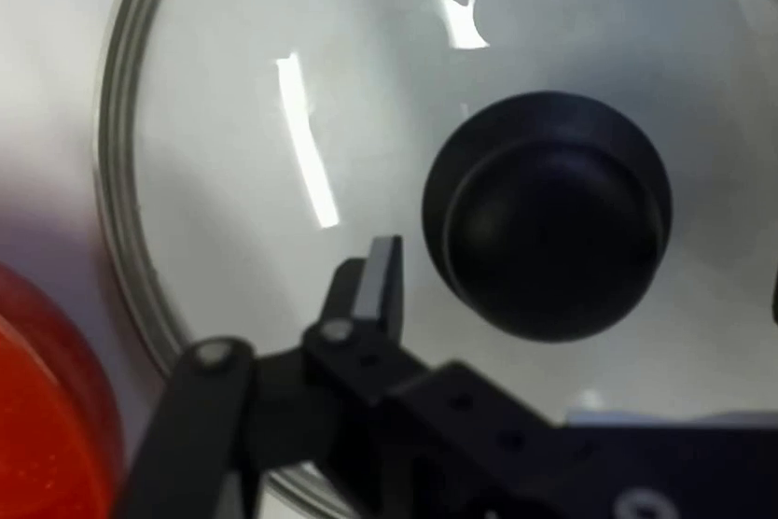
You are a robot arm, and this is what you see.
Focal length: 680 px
Query: For the black knob to be deleted by the crop, which half of the frame should be trimmed off, right or left?
Result: Right
Query: Would swinging the camera right bring the black knob closer to the middle of the image?
Result: Yes
